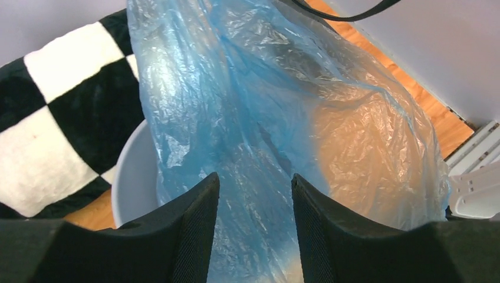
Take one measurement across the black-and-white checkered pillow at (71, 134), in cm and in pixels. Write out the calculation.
Actual span ≈ 33.7 cm
Edges: (71, 32), (71, 211)
Apparent span = 211 - 32 = 179 px
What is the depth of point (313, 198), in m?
0.101
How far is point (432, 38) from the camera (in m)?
0.626
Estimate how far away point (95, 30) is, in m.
0.477
